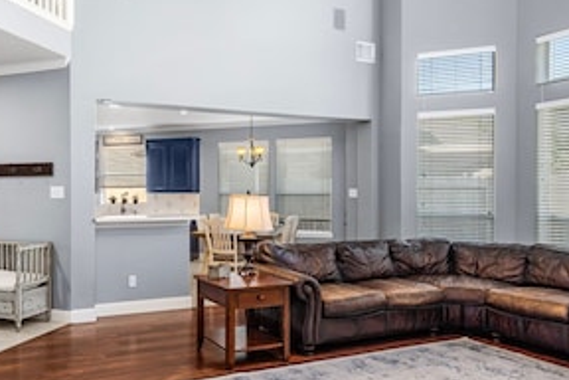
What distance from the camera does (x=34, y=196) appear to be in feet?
16.8

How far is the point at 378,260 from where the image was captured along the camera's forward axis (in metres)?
5.55

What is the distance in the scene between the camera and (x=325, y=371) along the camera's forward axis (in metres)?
4.05

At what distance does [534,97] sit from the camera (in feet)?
21.2

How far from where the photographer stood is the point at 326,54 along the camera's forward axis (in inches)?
262

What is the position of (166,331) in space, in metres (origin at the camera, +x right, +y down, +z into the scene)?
(-1.09, 1.29, 4.90)

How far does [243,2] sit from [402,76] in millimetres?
2026

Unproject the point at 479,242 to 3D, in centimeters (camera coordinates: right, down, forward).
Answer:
(206, 57, 650)

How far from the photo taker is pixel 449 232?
6789 mm

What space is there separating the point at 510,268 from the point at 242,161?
16.5ft

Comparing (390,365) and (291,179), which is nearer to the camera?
(390,365)

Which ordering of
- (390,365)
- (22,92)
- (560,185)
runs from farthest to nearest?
(560,185) > (22,92) > (390,365)

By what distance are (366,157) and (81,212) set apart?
357cm

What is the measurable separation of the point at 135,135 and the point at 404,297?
6.64m

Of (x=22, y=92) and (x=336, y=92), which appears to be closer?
(x=22, y=92)

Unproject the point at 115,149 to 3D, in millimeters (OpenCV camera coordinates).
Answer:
(-3170, -755, 9870)

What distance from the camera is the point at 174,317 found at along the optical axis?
5468 millimetres

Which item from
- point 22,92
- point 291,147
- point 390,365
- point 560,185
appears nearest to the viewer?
point 390,365

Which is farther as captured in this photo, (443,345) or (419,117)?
(419,117)

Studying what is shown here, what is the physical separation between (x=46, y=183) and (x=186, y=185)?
5.02 metres

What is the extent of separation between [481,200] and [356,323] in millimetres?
2692

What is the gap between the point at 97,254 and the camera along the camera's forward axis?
536cm

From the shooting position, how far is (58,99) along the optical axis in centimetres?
500
